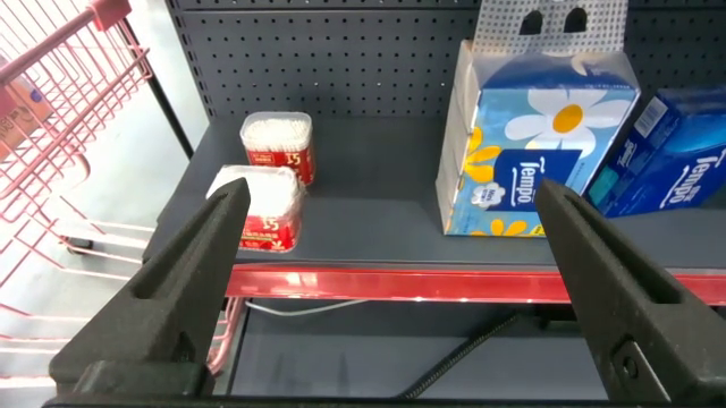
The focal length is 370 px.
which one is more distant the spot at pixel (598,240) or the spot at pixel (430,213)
The spot at pixel (430,213).
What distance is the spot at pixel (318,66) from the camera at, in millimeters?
561 millimetres.
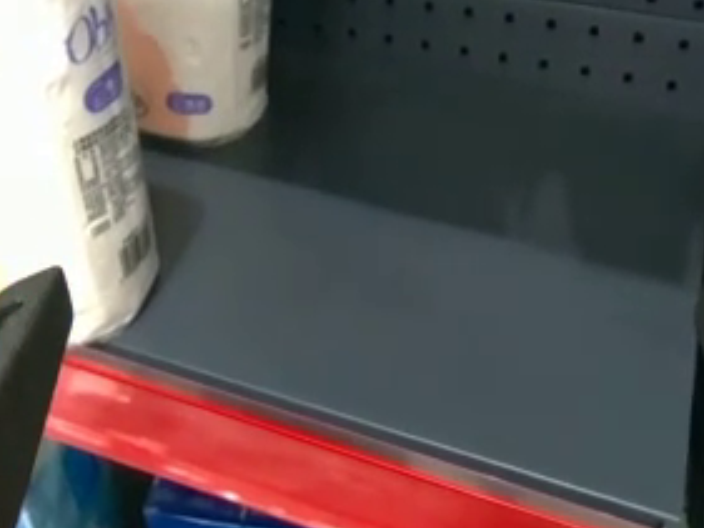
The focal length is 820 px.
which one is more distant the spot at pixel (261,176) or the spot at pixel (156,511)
The spot at pixel (156,511).
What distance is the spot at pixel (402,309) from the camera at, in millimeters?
347 millimetres.
